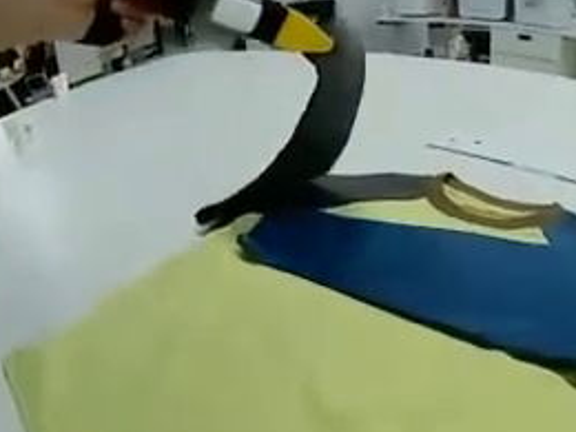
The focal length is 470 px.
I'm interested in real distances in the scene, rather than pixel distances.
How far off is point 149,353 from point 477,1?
252.1 centimetres

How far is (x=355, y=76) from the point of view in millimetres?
333

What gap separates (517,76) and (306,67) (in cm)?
54.2

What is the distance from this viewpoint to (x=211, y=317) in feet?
1.069

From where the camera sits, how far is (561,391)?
219mm

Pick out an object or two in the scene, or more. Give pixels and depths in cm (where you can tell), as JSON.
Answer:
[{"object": "blue band", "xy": [453, 280]}, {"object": "brown collar", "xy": [492, 202], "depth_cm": 42.4}]

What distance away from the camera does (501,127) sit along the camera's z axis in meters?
0.629

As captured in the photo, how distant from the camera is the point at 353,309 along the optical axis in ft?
1.025

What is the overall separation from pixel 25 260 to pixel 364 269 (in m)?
0.366

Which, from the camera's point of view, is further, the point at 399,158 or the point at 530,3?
the point at 530,3

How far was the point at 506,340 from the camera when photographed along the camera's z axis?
258 mm

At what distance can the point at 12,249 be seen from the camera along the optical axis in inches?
19.10

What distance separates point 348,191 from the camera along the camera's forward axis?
475 millimetres

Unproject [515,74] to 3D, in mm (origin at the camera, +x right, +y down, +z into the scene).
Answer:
(511, -340, 957)

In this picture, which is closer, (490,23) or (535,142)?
(535,142)

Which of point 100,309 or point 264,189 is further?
point 264,189

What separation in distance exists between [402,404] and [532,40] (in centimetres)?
234.3

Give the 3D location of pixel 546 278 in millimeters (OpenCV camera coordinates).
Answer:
(188, 43, 304)
